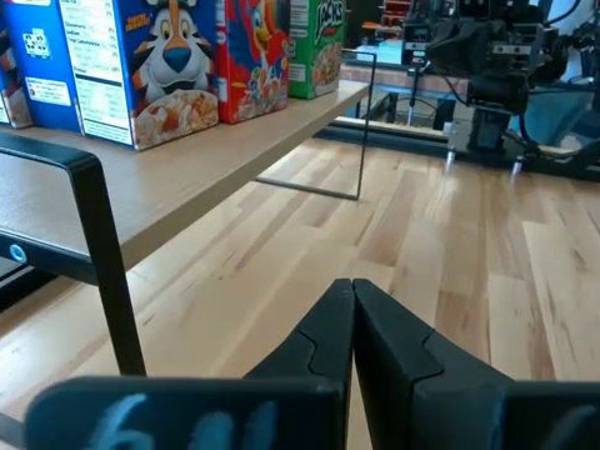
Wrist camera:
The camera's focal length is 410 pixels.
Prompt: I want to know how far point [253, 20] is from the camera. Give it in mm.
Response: Point [253, 20] sits about 267 millimeters away.

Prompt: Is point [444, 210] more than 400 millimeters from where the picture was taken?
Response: Yes

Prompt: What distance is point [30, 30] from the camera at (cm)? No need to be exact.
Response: I'd estimate 22 centimeters.

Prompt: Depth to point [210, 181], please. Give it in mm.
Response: About 194 millimeters.

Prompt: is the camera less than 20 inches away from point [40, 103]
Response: Yes

